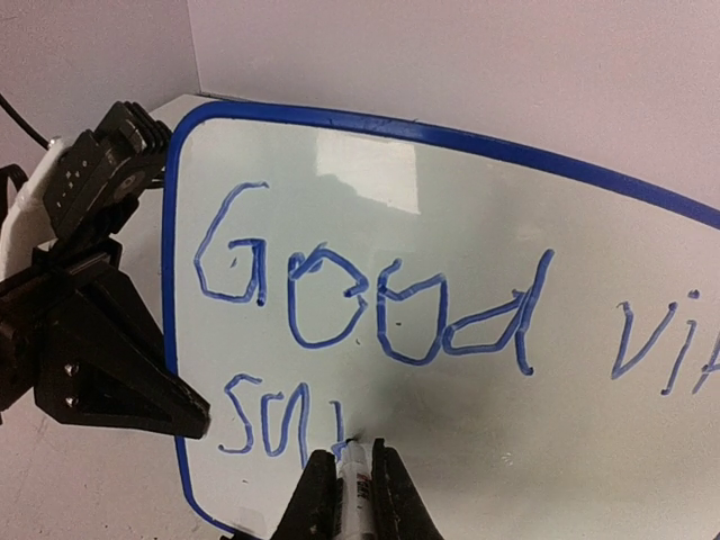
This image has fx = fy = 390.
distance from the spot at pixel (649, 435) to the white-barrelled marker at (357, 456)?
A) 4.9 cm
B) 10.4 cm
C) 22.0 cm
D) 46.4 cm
B)
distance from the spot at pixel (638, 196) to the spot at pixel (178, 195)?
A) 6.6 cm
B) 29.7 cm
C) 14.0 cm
C)
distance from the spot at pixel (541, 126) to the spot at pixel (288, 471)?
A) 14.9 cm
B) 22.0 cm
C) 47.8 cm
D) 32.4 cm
C)
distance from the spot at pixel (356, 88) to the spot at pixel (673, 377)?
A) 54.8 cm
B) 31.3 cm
A)
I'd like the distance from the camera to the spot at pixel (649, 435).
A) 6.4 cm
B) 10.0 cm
B)
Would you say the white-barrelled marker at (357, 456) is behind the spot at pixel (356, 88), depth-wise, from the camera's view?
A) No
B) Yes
A)
